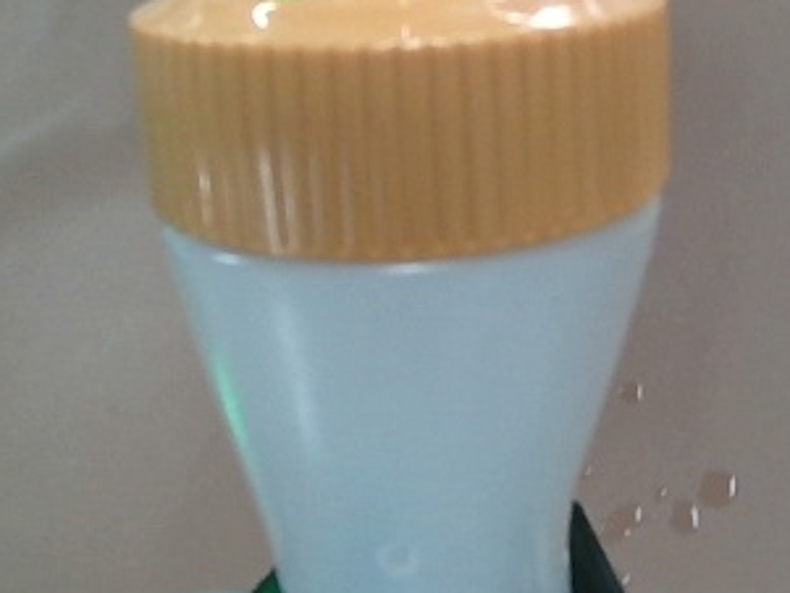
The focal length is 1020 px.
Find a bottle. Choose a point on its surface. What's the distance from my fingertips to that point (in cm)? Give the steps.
Where the fingertips would meet: at (461, 555), depth ~ 16.4 cm
Bottle: at (408, 122), depth ~ 7.9 cm
Ahead = object depth - fingertip depth = 7.9 - 16.4 = -8.5 cm
Right of the fingertips ~ 0.1 cm
Down from the fingertips ~ -6.5 cm
Straight-line distance = sqrt(ahead**2 + right**2 + down**2) = sqrt((-8.5)**2 + 0.1**2 + (-6.5)**2) = 10.7 cm
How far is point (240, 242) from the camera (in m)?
0.085
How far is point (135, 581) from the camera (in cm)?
45.3
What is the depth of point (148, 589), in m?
0.449
